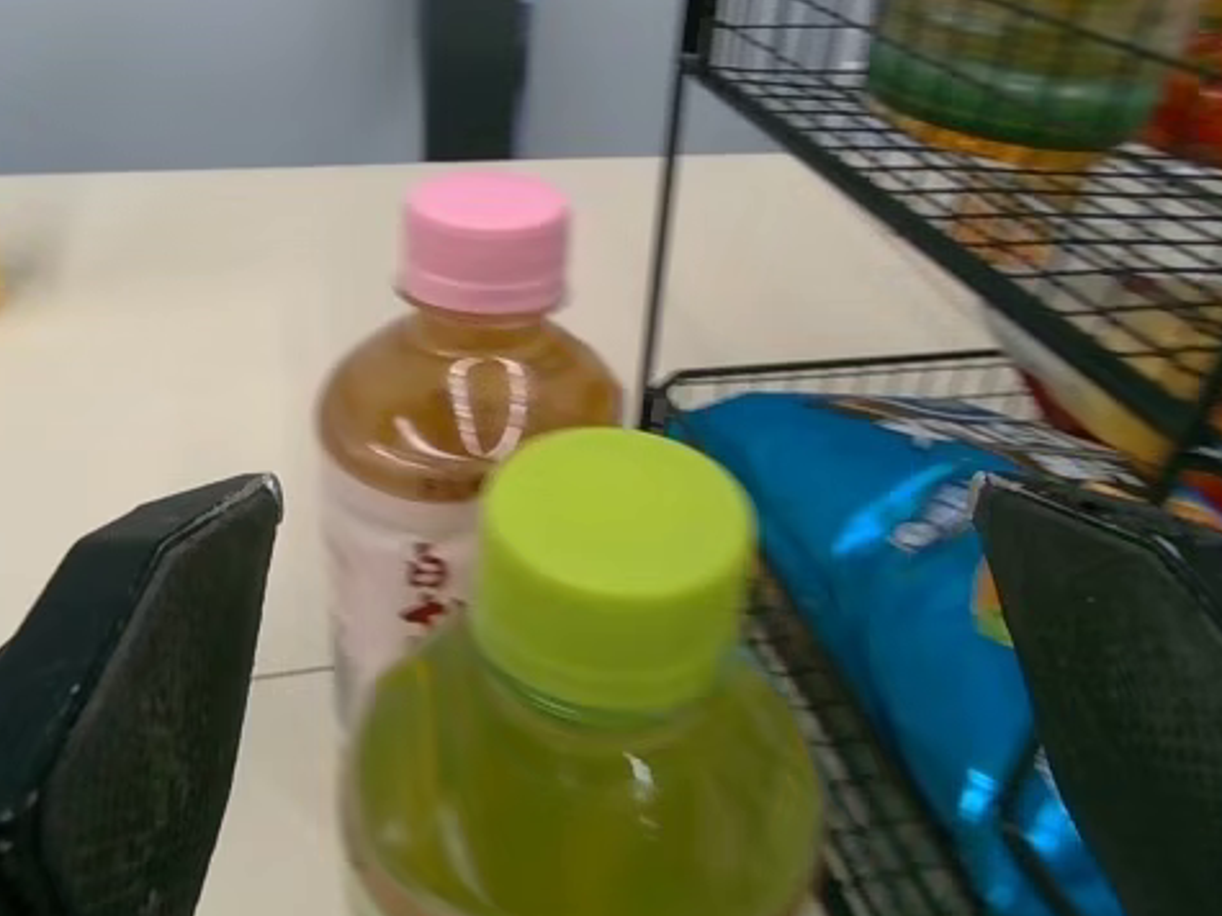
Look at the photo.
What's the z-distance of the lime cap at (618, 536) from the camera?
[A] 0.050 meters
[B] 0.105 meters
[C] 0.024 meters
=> B
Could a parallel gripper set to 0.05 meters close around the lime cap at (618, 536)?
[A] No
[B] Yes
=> B
